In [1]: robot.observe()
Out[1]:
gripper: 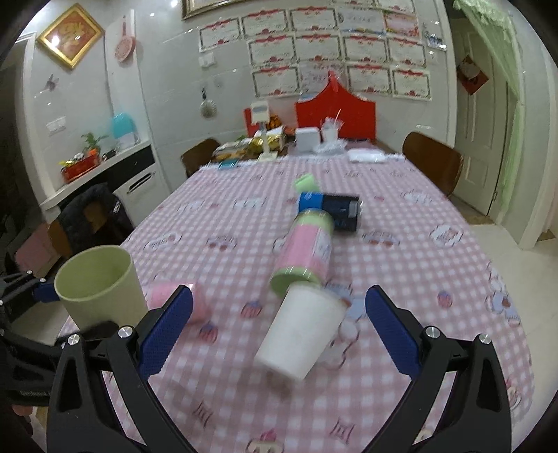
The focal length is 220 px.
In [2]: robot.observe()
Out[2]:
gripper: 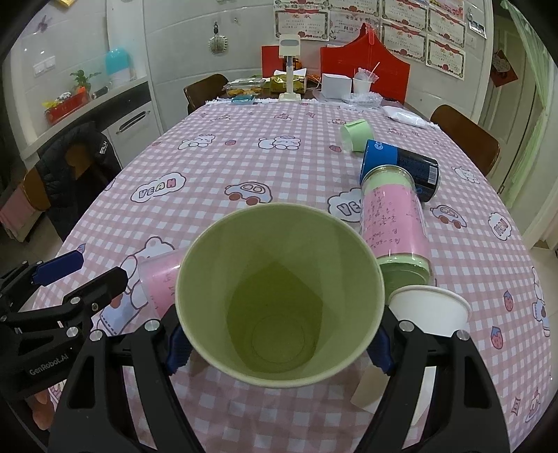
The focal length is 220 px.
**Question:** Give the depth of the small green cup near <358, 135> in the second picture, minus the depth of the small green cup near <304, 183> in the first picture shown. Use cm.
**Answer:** -14.3 cm.

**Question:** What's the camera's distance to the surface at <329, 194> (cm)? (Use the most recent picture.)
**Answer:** About 27.9 cm.

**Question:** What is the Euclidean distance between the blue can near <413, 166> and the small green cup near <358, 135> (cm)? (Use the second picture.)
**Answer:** About 12.8 cm.

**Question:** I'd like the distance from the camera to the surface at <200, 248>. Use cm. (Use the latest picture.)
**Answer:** About 8.9 cm.

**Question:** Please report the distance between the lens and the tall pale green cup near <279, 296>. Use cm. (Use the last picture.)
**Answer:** About 13.9 cm.

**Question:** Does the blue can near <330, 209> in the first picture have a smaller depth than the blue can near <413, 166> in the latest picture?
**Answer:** No.

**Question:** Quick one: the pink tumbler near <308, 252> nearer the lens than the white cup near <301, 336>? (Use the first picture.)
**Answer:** No.

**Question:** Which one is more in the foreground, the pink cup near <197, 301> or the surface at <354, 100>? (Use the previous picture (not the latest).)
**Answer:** The pink cup near <197, 301>.

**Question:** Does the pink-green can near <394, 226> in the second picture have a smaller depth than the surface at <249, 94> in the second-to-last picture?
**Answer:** Yes.

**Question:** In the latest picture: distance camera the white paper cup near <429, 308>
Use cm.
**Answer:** About 10.2 cm.

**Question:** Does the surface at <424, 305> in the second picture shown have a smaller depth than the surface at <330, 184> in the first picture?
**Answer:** Yes.

